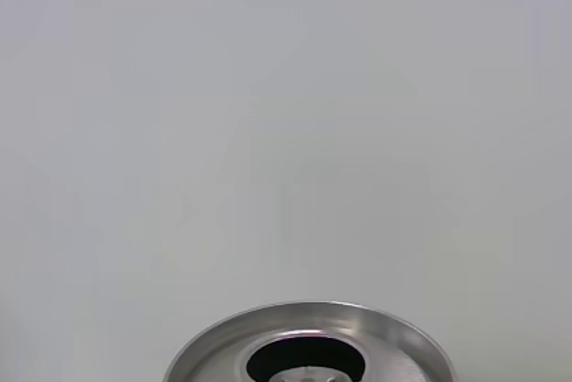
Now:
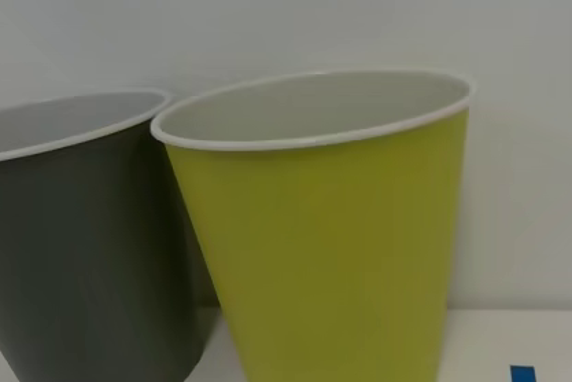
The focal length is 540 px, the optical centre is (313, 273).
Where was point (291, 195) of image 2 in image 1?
out of view
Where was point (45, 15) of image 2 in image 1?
[304, 270]
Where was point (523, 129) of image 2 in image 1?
out of view
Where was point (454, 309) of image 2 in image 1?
out of view
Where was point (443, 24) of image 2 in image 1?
out of view
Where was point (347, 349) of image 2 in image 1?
out of view
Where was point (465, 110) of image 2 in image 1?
out of view
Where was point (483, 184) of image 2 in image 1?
out of view
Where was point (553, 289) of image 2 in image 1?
out of view
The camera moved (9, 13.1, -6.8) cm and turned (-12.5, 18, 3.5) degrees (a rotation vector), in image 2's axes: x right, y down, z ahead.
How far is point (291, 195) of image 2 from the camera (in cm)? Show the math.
Match in image 1: out of view, so can't triangulate
Estimated depth ≈ 28.0 cm
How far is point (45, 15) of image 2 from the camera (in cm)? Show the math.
Match in image 1: (304, 270)
Lens distortion: small
Corrected for the turn = (304, 270) rotated by (12.5, -18, -3.5) degrees = (120, 152)
Parallax in y = 152 - 15 = 137 px
Pixels from centre = 152 - 273 = -121 px
Depth = (focal length * move down - pixels from centre * move ahead) / parallax = (540 * 13.1 - (-121) * (-6.8)) / 137 = (7074 - 822.8) / 137 = 6251.2 / 137 = 45.6 cm
